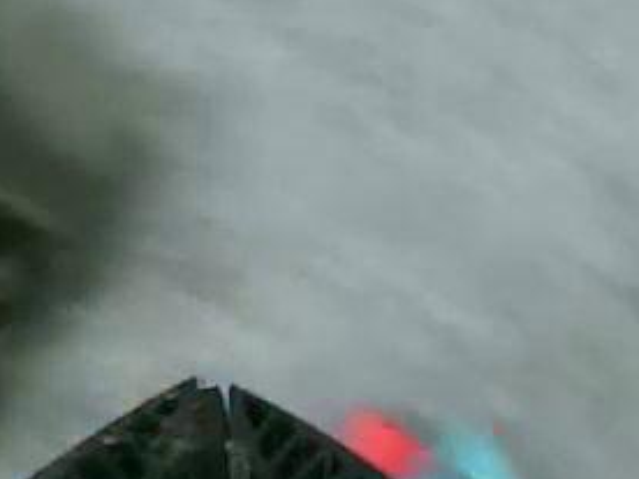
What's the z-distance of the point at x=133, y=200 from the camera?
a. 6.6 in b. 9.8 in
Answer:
b. 9.8 in
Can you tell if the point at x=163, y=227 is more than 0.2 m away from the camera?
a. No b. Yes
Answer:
b. Yes
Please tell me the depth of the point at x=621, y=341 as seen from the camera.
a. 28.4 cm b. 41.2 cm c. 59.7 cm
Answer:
a. 28.4 cm
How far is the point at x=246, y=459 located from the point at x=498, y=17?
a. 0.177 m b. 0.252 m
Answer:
a. 0.177 m
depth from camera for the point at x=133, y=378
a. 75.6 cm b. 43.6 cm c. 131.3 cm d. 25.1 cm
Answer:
d. 25.1 cm
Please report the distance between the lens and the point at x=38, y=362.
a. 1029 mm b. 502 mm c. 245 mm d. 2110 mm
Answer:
c. 245 mm
